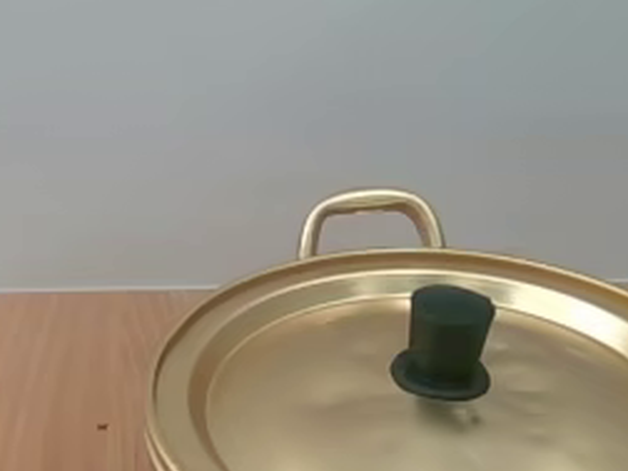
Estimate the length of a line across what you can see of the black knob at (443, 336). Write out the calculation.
Real size ≈ 3.2 cm
Edges: (439, 400), (447, 286)
Size in pixels = √((447 − 439)² + (400 − 286)²) = 114 px
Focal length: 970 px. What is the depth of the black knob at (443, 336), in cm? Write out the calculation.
Depth = focal length × real size ÷ size in pixels = 970 × 3.2 ÷ 114 = 27.2 cm
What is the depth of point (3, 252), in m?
0.484
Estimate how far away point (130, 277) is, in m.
0.491
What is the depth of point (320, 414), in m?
0.265
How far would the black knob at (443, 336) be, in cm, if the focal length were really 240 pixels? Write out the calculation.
Depth = focal length × real size ÷ size in pixels = 240 × 3.2 ÷ 114 = 6.7 cm
